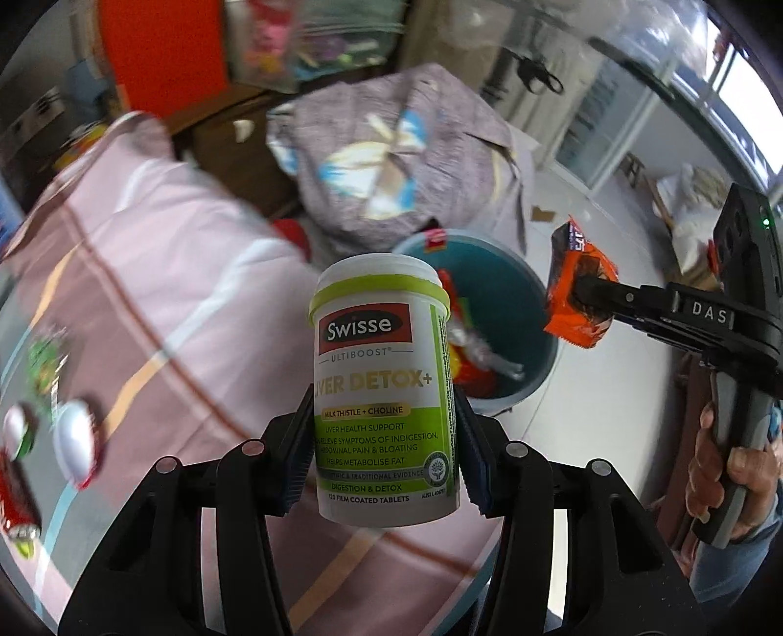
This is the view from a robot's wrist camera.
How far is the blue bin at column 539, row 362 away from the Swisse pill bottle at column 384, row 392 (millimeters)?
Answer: 304 millimeters
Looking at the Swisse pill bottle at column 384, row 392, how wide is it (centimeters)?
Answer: 4.4 centimeters
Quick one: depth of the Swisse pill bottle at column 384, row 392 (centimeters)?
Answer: 8.3 centimeters
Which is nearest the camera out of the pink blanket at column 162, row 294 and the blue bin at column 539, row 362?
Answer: The pink blanket
